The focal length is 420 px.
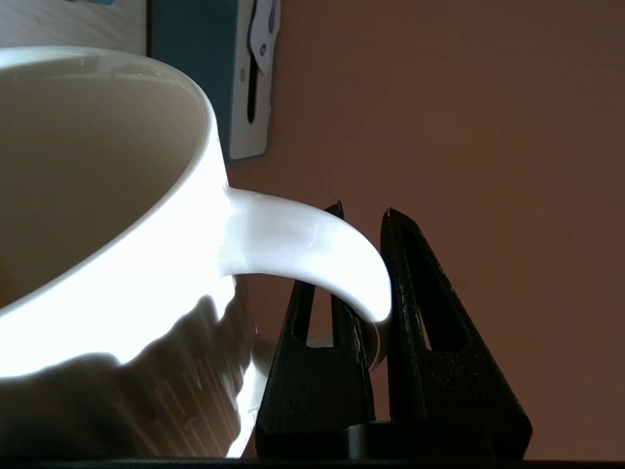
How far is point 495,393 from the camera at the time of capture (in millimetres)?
68

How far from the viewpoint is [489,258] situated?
0.471m

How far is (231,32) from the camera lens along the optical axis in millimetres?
381

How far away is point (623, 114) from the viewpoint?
15.84 inches

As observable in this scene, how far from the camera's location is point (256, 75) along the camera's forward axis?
448 mm

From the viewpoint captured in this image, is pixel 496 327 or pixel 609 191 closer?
pixel 609 191

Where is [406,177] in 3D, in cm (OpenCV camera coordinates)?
(10.9, -6.5, 47.9)

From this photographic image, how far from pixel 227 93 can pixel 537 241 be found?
0.361 m

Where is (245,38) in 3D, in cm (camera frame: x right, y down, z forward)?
(-6.3, -18.5, 40.1)

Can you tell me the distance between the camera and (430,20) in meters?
0.437

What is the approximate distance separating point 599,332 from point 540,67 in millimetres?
297

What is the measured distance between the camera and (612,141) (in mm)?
410

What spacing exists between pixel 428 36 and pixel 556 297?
321 mm

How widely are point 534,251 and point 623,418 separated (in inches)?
8.81

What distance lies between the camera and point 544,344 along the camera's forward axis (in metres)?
0.471

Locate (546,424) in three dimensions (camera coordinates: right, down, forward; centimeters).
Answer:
(28.4, 23.0, 48.9)

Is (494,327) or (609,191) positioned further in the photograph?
(494,327)

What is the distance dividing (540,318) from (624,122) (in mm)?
225

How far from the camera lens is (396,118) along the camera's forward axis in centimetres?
46.9

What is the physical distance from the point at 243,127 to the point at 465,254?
284 millimetres
